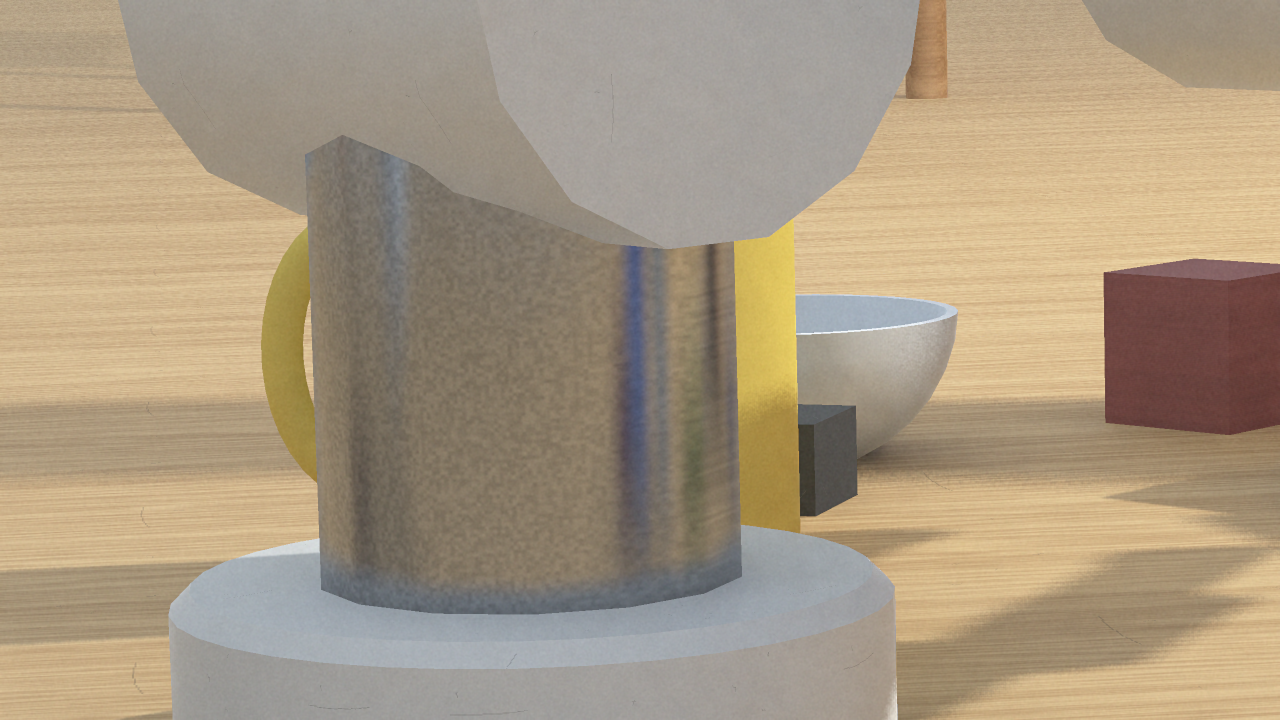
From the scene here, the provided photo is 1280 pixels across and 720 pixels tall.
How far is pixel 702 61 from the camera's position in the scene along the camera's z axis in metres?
0.707

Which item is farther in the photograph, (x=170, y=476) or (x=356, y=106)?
(x=170, y=476)

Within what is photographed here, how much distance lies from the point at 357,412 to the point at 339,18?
0.243 ft

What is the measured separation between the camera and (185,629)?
2.426 ft

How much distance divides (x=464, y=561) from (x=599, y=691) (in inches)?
1.66

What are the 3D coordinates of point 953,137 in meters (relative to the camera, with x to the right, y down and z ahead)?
(0.181, -0.128, 2.328)

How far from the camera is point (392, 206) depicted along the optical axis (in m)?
0.723

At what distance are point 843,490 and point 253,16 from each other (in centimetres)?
36.0

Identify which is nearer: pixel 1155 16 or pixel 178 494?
pixel 1155 16

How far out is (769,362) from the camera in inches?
36.51

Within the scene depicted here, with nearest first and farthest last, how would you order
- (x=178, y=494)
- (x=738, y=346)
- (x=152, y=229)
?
(x=738, y=346) → (x=178, y=494) → (x=152, y=229)

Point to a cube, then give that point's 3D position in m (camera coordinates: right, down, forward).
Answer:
(1193, 346), at (0.159, -0.004, 1.158)

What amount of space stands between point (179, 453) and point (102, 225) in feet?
2.478

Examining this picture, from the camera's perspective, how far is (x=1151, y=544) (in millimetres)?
979

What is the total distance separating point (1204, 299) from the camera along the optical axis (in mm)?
1153

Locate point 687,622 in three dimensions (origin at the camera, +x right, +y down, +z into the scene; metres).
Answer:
(0.008, 0.046, 0.714)

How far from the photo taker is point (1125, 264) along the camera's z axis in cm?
161.7

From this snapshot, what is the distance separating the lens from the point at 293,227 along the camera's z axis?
1876mm
